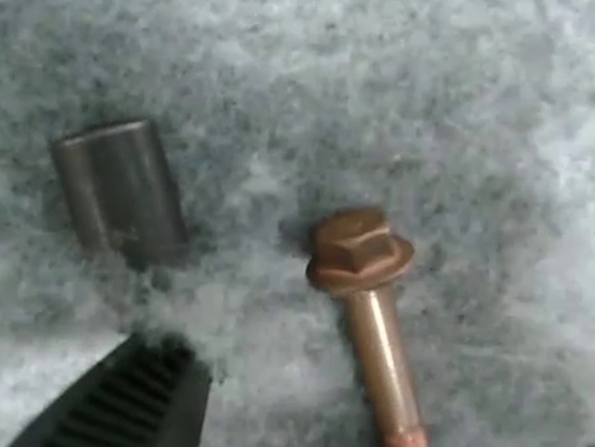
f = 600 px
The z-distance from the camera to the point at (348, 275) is 11 centimeters.
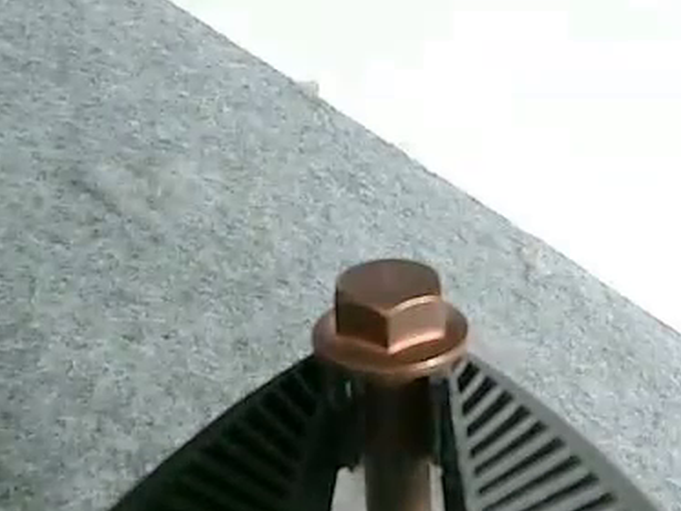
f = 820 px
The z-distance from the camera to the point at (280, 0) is 43 centimeters.
